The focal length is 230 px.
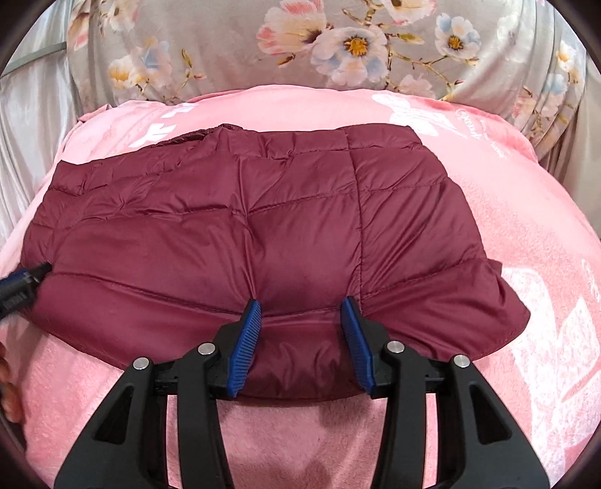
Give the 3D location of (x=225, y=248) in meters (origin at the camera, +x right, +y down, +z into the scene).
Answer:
(-0.043, 0.003, 0.129)

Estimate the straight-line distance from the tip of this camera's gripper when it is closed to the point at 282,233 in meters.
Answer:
0.045

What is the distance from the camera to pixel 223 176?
162 mm

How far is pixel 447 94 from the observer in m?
0.492

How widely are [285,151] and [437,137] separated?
0.353 m

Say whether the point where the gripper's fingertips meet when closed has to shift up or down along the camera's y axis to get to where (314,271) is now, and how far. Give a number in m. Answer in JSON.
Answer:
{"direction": "up", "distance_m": 0.022}

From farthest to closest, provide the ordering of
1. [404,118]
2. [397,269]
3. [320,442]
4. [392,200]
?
[404,118] > [392,200] > [397,269] > [320,442]

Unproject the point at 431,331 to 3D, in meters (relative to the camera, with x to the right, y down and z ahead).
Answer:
(0.063, 0.042, 0.093)

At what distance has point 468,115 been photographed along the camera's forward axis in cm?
48.6

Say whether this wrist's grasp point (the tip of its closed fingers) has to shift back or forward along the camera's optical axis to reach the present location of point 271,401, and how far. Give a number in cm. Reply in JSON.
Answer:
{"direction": "back", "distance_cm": 3.4}

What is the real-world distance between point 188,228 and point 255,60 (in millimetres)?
589

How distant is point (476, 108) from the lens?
47.7 cm

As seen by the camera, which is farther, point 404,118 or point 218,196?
point 404,118

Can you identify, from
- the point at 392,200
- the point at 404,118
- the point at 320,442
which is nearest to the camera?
the point at 320,442

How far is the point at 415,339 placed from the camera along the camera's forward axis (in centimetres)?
9.4

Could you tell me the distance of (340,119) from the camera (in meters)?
0.384

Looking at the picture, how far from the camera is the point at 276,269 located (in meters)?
0.123

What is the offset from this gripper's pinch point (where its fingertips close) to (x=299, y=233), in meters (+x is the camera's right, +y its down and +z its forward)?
(-0.002, -0.043, 0.002)

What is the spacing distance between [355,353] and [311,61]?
2.196ft

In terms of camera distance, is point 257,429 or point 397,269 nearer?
point 257,429

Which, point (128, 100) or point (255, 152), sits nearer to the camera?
point (255, 152)

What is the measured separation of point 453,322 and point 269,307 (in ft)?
0.321

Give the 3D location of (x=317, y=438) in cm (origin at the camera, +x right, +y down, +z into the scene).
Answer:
(0.8, 9.5, 8.3)

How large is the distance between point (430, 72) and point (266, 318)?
74.7 centimetres

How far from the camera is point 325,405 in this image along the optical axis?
9.4 cm

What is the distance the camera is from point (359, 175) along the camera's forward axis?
0.154m

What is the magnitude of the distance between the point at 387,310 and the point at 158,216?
16.3cm
